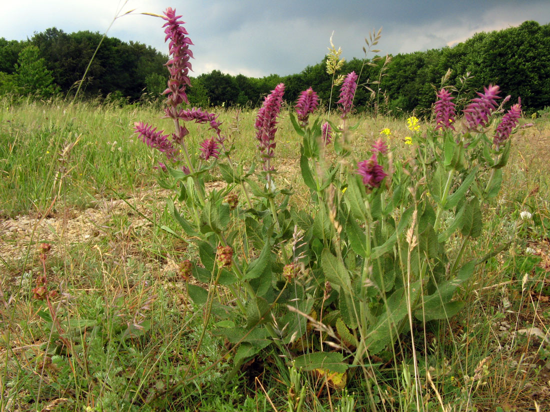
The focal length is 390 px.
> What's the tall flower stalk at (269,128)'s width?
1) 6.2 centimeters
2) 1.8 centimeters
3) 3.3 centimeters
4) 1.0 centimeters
3
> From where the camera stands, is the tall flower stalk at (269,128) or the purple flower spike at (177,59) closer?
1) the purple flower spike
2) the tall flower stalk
1
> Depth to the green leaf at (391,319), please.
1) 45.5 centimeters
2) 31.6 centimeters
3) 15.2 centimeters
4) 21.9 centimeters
1
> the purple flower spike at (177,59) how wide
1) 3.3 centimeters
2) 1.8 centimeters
1
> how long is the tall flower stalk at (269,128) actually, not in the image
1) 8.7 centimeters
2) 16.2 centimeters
2
